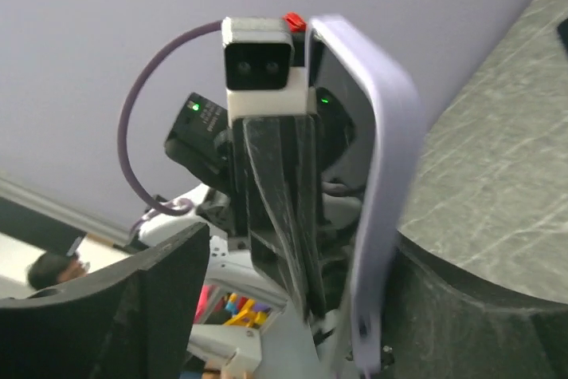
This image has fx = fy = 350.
the lavender phone depth (from camera) ... 0.082 meters
the lavender phone lateral offset ... 0.021 meters to the right
